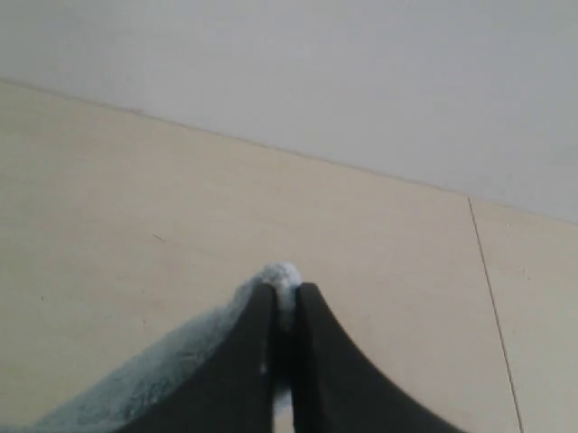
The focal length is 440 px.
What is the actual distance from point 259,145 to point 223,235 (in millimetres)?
203

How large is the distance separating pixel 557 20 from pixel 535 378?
0.45 meters

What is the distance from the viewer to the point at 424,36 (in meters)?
0.58

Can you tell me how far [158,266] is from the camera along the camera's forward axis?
56.2 cm

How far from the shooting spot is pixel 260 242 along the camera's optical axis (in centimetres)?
62.3

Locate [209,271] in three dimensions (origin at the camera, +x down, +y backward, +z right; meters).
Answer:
(0.094, -0.574, -0.100)

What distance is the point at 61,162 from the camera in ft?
2.10

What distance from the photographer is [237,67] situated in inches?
25.41

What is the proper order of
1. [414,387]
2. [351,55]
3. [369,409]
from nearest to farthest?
[369,409] → [414,387] → [351,55]

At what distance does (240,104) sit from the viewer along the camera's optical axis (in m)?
0.70

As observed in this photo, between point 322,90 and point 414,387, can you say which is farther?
point 322,90

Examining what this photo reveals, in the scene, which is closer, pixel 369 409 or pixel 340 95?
pixel 369 409

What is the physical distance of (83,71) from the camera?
684 millimetres

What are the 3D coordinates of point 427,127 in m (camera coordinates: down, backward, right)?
(-0.109, -0.689, 0.216)

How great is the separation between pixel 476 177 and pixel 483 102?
0.515ft

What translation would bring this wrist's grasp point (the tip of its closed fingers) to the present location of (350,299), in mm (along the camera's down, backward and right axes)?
(104, -478, 86)

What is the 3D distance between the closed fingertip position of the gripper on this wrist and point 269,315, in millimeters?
25

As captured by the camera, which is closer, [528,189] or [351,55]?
[351,55]

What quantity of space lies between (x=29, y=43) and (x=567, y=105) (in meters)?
0.78

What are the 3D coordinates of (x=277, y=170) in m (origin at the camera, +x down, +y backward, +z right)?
(-0.045, -0.733, -0.016)

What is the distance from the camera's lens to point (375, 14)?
56.7 cm

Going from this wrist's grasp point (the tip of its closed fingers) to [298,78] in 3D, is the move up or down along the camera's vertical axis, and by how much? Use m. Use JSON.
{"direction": "up", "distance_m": 0.206}

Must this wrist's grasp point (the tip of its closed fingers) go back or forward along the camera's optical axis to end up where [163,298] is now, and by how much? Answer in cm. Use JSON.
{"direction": "forward", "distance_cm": 41.5}

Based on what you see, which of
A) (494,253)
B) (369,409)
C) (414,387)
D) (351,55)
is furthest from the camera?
(494,253)

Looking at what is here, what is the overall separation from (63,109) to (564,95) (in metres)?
0.74

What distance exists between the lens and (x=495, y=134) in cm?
68.5

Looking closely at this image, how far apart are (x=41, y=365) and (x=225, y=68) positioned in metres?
0.44
